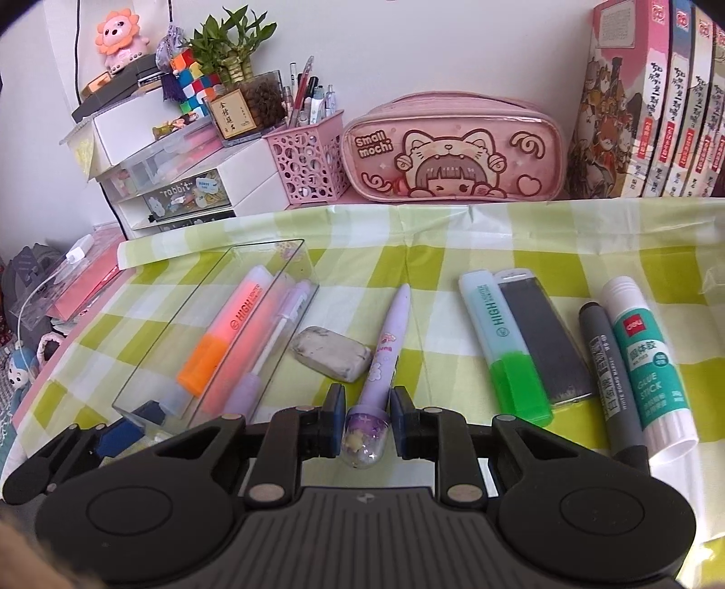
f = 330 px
Prompt: How much greater is the camera distance to the pink pencil case seen at (453, 149) than to the grey case seen at (543, 335)? Roughly is fine. Say it as you would aloud.
Response: one hundred two millimetres

Prompt: Check whether the distance from the camera to the glue stick seen at (643, 358) exceeds 60 millimetres. Answer yes or no.
Response: yes

Prompt: Is the distance from the camera to the box seen at (268, 248) greater than the distance to the whiteboard marker seen at (611, 371)? Answer yes or no.
Response: yes

Prompt: Where along the depth axis is the green highlighter seen at (507, 344), counting from the camera? Roughly is fine. Say it as you would aloud.
Response: one hundred seventy-one millimetres

Prompt: camera to pixel (443, 163) longer than camera to pixel (505, 126)? Answer yes or no.
Response: yes

Prompt: How much extra distance from the camera does pixel (297, 39) have compared with pixel (583, 255)? Roughly is fine. Say it as you would aloud.
Response: seventy-eight millimetres

Prompt: How far from the camera would you say the worn eraser seen at (328, 351) is? Roughly is fine. Say it as you would aloud.
Response: two hundred millimetres

